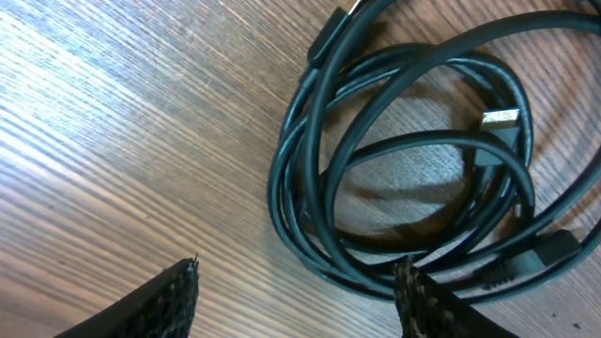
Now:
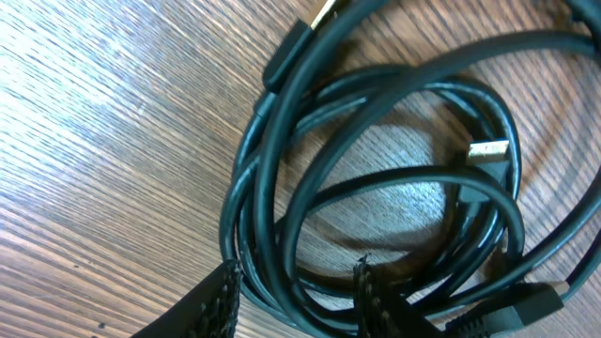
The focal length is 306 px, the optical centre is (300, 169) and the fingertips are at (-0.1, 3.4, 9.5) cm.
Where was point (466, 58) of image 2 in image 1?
[481, 37]
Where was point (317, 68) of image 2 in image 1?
[352, 47]
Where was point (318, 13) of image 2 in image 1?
[355, 2]
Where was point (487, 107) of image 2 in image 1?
[500, 79]
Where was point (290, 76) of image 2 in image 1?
[330, 54]
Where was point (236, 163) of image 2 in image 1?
[282, 131]
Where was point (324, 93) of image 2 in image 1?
[357, 69]
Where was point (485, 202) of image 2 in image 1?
[499, 166]
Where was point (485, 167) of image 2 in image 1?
[496, 133]
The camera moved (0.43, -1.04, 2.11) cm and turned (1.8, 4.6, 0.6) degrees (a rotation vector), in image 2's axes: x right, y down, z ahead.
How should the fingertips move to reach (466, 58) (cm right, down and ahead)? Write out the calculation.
In image 1: (481, 37)
Lens distortion: small
Without the rotation = (481, 37) rotated by (-1.8, -4.6, -0.6) degrees = (446, 52)
Shift in x = 446 − 466 = -20 px
Pixels from centre = 446 − 300 = 146 px
Depth = (focal length × move right − pixels from centre × move ahead) ÷ shift = (306 × 0.43 − 146 × 2.11) ÷ (-20) = (131.58 − 308.06) ÷ (-20) = -176.48 ÷ (-20) = 8.8 cm
Right of the camera = (x − centre x) × depth ÷ focal length = (466 − 300) × 8.8 ÷ 306 = 4.8 cm
Down from the camera = (y − centre y) × depth ÷ focal length = (58 − 169) × 8.8 ÷ 306 = -3.2 cm
Offset = (right, down, depth) − fingertips = (4.8, -3.2, 8.8) − (-0.1, 3.4, 9.5) = (4.9, -6.6, -0.7) cm
Between the fingers? no
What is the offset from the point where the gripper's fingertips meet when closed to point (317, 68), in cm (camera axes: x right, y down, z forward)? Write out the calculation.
In image 1: (352, 47)
Lens distortion: small
Without the rotation = (352, 47) rotated by (-1.8, -4.6, -0.6) degrees = (325, 59)
Shift in y = 59 − 68 = -9 px, too small to triangulate
Estimated depth ≈ 8.1 cm
Right of the camera = (x − centre x) × depth ÷ focal length = (317 − 300) × 8.1 ÷ 306 = 0.4 cm
Down from the camera = (y − centre y) × depth ÷ focal length = (68 − 169) × 8.1 ÷ 306 = -2.7 cm
Offset = (right, down, depth) − fingertips = (0.4, -2.7, 8.1) − (-0.1, 3.4, 9.5) = (0.5, -6.1, -1.4) cm
Between the fingers? no
